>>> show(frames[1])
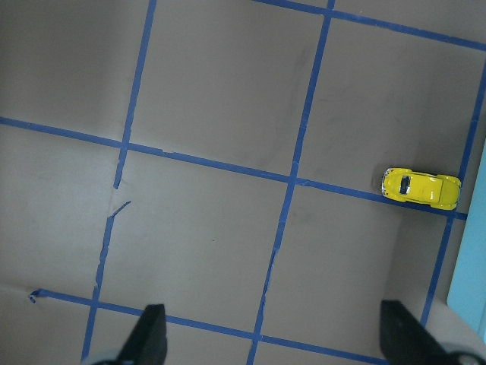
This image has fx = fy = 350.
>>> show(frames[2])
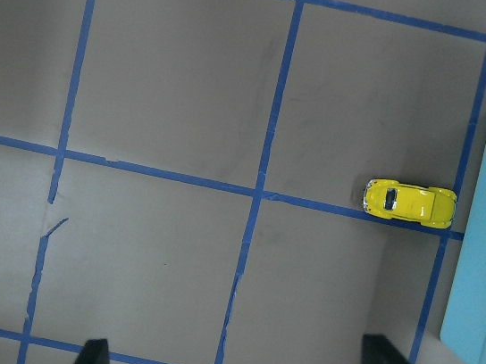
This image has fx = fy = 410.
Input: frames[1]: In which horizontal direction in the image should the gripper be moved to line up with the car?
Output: Right
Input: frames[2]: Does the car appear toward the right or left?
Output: Right
